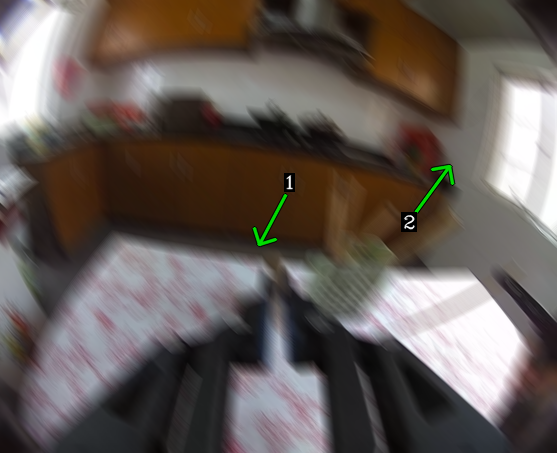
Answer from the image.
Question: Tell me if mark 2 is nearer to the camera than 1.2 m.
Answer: no

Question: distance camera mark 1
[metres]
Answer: 1.63

